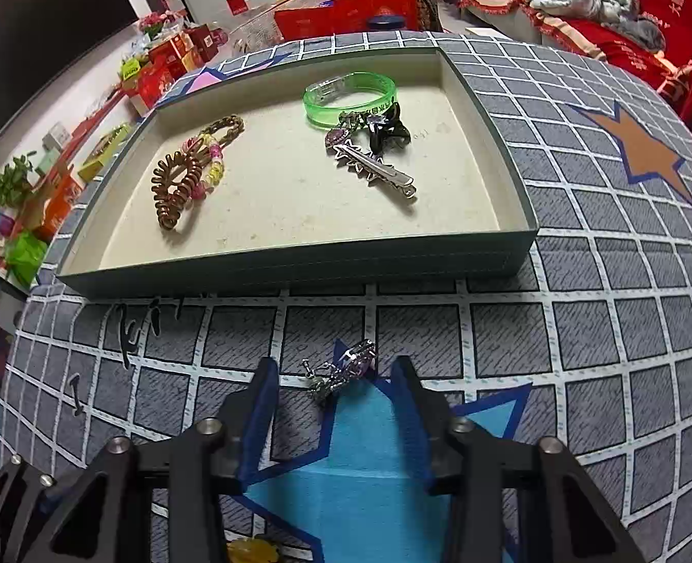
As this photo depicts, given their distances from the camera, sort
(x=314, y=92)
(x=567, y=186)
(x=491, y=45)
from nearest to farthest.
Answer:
(x=567, y=186), (x=314, y=92), (x=491, y=45)

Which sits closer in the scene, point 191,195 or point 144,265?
point 144,265

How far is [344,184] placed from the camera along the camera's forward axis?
0.181 m

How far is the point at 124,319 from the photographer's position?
164mm

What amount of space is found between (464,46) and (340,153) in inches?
10.61

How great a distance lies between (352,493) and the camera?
0.106 metres

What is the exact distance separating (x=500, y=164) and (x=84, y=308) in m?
0.290

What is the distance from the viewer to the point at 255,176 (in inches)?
7.86

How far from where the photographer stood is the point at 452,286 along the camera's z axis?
0.468ft

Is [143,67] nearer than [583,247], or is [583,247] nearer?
[583,247]

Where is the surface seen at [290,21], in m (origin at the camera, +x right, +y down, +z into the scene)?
(-0.120, -0.605, 0.541)

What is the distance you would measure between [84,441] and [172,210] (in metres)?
0.165

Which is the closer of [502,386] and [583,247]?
[502,386]

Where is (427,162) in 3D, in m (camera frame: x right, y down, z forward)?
(0.051, -0.073, 0.181)

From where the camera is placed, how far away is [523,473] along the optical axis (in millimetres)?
63

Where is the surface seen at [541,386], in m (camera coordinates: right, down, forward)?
(0.085, 0.045, 0.112)

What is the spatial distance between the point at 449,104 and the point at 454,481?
25.0 centimetres

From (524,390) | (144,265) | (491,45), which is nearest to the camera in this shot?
(524,390)

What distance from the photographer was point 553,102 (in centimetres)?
20.9

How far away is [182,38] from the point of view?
168.6cm

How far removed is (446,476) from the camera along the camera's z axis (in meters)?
0.063

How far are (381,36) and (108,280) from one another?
1.332 ft
